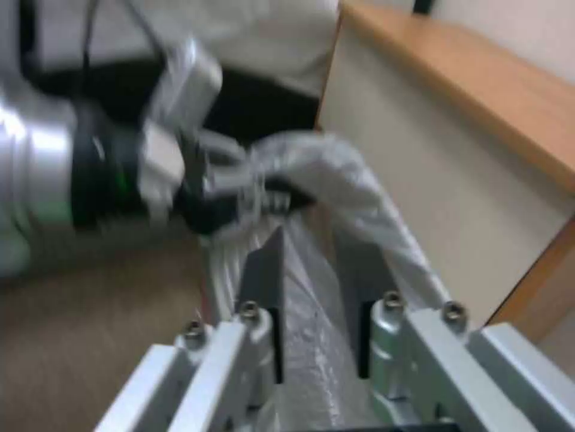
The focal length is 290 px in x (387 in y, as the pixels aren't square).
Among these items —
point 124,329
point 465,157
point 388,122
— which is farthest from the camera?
point 124,329

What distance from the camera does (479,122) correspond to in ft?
0.956

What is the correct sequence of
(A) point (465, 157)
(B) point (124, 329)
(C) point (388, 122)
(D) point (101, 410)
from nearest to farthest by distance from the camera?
1. (A) point (465, 157)
2. (C) point (388, 122)
3. (D) point (101, 410)
4. (B) point (124, 329)

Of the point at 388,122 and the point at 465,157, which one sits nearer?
the point at 465,157

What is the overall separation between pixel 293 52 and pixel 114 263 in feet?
1.615

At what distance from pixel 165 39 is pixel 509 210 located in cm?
43.7

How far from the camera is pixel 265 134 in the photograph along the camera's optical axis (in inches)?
24.26

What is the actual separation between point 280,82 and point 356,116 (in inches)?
6.96

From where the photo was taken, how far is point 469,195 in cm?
31.6

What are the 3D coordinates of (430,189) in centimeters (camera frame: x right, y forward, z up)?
(17.6, 35.9, 2.5)

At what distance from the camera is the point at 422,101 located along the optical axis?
13.94 inches

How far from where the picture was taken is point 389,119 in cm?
40.3

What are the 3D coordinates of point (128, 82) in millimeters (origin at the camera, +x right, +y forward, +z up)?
(-233, 421, 146)

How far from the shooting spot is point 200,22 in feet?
1.315

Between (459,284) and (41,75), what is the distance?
0.551 m

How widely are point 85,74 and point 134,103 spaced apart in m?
0.069

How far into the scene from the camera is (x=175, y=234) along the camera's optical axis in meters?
0.682

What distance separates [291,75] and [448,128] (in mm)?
319

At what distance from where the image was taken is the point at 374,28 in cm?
40.6

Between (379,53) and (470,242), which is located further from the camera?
(379,53)

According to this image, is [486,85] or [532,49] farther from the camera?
[532,49]

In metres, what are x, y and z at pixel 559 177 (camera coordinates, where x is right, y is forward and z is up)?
(0.223, 0.237, 0.024)

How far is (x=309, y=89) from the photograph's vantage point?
594 mm
